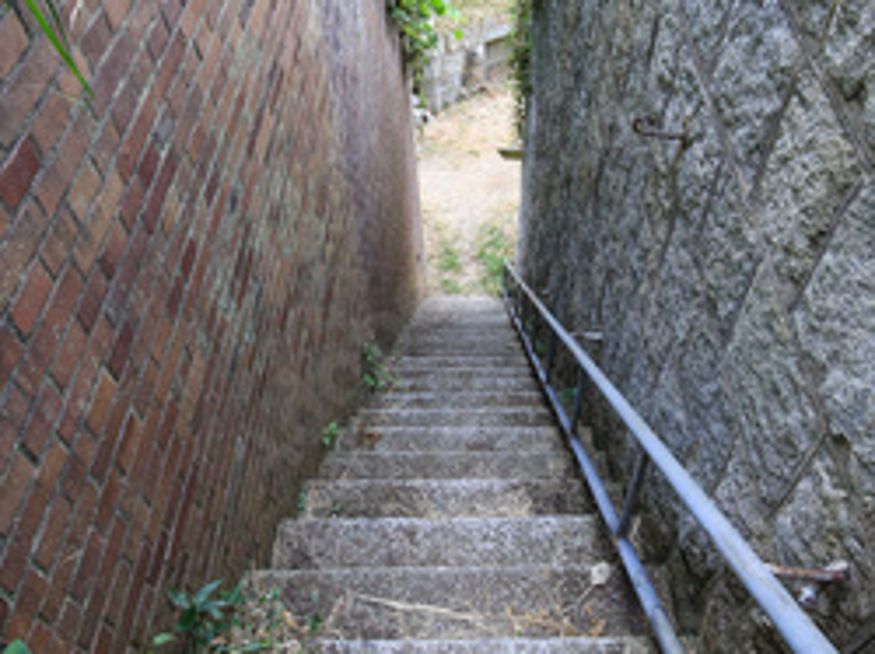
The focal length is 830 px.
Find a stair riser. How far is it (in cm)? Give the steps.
Position in the image: (456, 603)
Edge pixels: (250, 592), (638, 613)
Apparent span = √((638 - 250)² + (613 - 592)²) = 389 px
True span ≈ 76.7 cm
Distance = focal length · true span / apparent span = 830 · 76.7 / 389 = 163.7 cm
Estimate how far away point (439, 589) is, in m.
1.685
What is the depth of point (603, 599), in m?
1.641
